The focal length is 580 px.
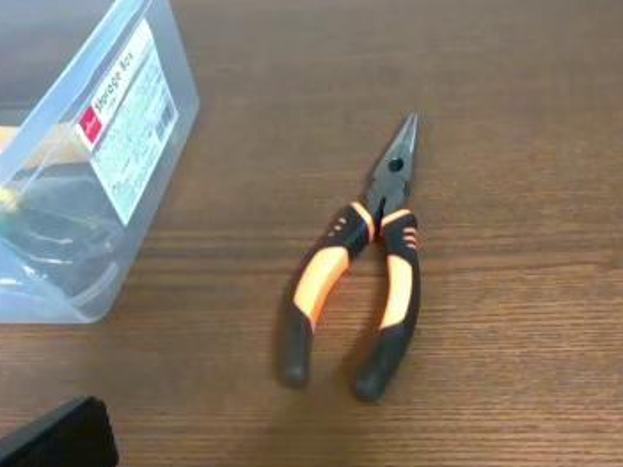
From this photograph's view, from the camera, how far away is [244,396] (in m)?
0.242

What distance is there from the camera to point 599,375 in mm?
216

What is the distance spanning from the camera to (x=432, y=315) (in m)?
0.249

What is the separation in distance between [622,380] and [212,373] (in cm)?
16.7

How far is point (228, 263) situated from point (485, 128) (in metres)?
0.160

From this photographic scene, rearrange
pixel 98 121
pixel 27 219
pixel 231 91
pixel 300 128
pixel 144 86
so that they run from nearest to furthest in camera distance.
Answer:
pixel 27 219 < pixel 98 121 < pixel 144 86 < pixel 300 128 < pixel 231 91

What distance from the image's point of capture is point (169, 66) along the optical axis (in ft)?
1.040

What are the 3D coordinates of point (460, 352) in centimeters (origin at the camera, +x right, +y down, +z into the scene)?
(6.2, 4.9, 23.5)

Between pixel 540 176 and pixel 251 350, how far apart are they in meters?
0.168

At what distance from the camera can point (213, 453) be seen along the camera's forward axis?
230 mm

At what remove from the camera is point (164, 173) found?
1.052 ft

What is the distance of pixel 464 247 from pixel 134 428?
0.162 metres

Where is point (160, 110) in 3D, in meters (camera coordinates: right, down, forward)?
(-0.078, -0.065, 0.311)

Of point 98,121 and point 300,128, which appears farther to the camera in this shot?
point 300,128

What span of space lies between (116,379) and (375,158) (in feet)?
0.549

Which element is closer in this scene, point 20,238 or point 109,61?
point 20,238

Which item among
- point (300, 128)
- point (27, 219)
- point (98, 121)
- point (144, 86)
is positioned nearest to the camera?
point (27, 219)

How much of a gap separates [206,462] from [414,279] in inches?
4.27

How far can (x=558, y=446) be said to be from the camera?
20.3 centimetres

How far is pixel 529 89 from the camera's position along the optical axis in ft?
1.087

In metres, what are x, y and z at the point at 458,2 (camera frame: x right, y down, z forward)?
(0.108, -0.170, 0.407)

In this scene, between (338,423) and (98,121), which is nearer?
(338,423)

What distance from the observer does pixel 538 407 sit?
0.702 ft
